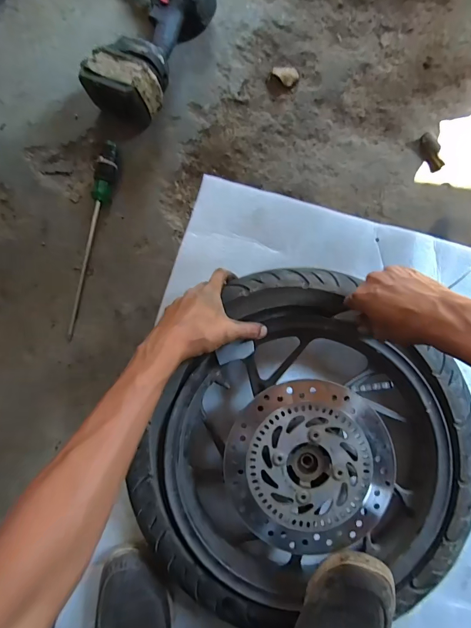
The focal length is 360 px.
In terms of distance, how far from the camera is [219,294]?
1.522 ft

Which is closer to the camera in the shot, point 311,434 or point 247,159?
point 311,434

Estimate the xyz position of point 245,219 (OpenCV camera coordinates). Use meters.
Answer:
(0.018, -0.163, 0.602)

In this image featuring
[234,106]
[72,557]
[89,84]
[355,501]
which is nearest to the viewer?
[72,557]

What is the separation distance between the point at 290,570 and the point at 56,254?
607 mm

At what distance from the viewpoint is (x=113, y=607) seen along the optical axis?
0.501 m

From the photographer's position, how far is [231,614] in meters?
0.482

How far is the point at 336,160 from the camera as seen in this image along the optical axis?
0.619 metres

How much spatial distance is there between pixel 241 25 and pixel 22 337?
68.5cm

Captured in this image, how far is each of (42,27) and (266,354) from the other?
2.460 ft

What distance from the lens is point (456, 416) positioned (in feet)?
1.562

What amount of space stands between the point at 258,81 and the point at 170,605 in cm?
87.0

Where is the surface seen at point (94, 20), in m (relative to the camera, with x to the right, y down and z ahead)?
(-0.268, -0.561, 0.675)

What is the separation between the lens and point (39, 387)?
1.982 feet

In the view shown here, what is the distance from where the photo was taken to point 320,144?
62.3cm

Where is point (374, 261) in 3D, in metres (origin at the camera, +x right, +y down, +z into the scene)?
(0.234, -0.089, 0.589)

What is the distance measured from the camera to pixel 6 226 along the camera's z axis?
2.101 feet

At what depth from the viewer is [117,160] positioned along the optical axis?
614 mm

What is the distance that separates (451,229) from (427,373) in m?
0.281

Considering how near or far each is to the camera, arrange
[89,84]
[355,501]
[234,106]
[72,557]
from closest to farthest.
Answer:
[72,557] < [355,501] < [89,84] < [234,106]

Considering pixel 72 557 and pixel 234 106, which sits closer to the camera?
pixel 72 557

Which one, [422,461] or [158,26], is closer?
[422,461]

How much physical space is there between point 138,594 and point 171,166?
657mm
